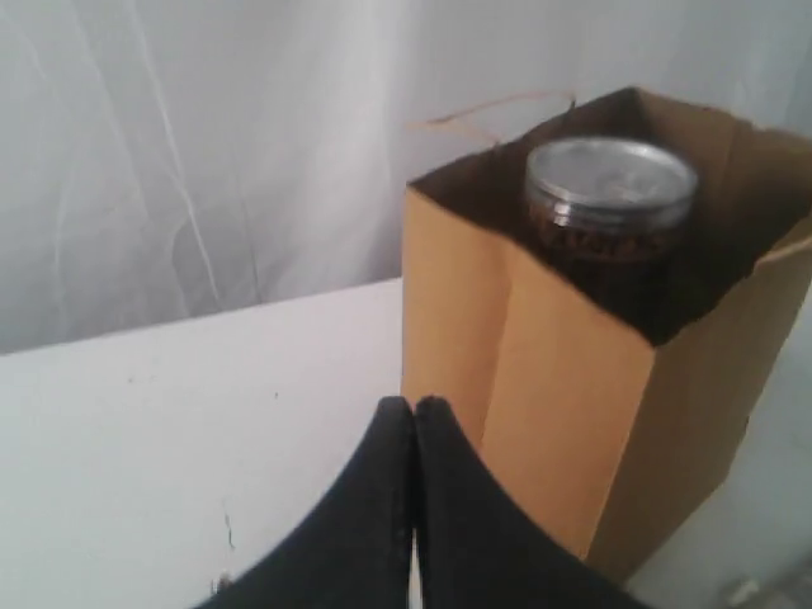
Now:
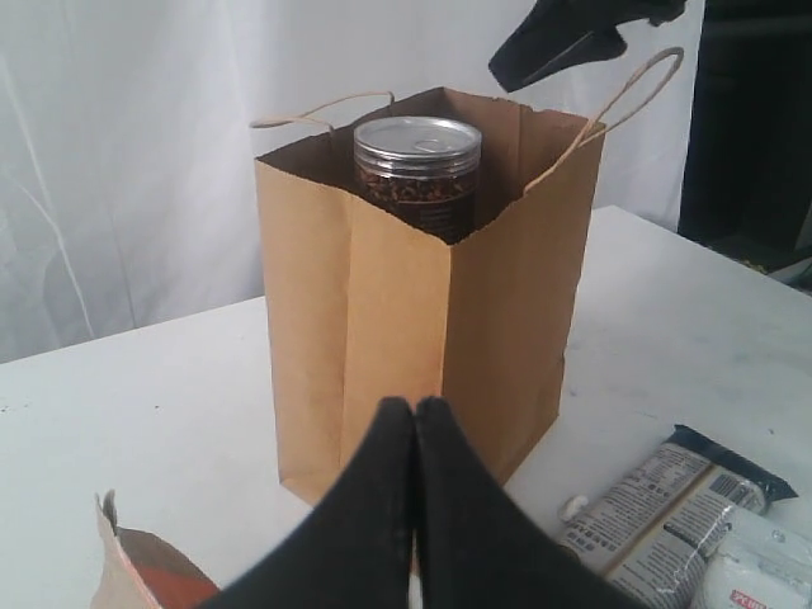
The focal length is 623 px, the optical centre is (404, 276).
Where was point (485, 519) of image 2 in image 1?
on the gripper
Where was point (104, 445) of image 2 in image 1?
[219, 436]
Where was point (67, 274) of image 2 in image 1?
[196, 241]
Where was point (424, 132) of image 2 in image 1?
[616, 162]
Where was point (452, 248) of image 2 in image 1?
[657, 351]
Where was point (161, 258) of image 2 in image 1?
[286, 231]
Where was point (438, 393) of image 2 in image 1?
[602, 500]
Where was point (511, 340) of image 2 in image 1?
[692, 423]
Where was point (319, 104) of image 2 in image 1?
[463, 77]
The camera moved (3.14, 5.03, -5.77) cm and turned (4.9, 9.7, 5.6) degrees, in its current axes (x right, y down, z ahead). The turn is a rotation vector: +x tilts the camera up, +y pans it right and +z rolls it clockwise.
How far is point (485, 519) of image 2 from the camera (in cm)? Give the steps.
Match in image 1: it moves with the camera, so can't triangulate
Depth ≈ 7.6 cm
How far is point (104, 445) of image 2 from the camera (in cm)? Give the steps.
Match in image 1: (219, 436)
Lens distortion: small
Without the rotation = (219, 436) rotated by (-4.9, -9.7, -5.6) degrees = (111, 532)
Disparity in y = 532 - 445 = 87 px
Pixels from centre = 532 - 276 = 256 px
Depth = (focal length · move down - pixels from centre · move ahead) / disparity = (623 · 5.03 - 256 · (-5.77)) / 87 = (3133.69 - (-1477.12)) / 87 = 4610.81 / 87 = 53.0 cm
